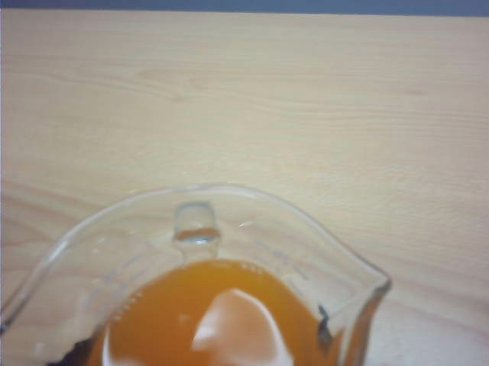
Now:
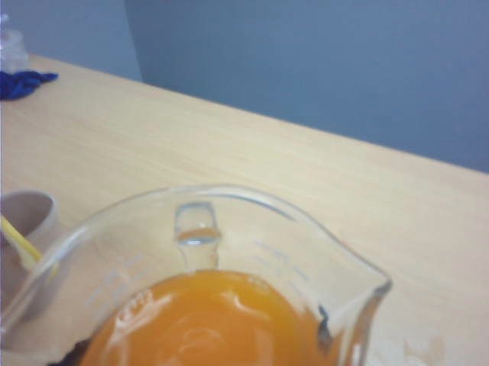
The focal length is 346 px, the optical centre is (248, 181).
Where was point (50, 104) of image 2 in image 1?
out of view
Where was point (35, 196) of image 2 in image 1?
out of view
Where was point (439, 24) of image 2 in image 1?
out of view
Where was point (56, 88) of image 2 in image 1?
out of view
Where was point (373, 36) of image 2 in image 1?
out of view
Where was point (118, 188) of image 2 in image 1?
out of view
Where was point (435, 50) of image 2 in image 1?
out of view
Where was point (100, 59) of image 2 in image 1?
out of view
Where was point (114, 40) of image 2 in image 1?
out of view
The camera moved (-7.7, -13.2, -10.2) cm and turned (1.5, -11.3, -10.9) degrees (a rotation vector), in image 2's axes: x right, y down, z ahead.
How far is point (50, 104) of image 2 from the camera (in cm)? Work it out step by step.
Same point in image 1: out of view, so can't triangulate
Depth ≈ 66.7 cm
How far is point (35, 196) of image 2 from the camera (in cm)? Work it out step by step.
Same point in image 1: out of view, so can't triangulate
Depth ≈ 30.9 cm
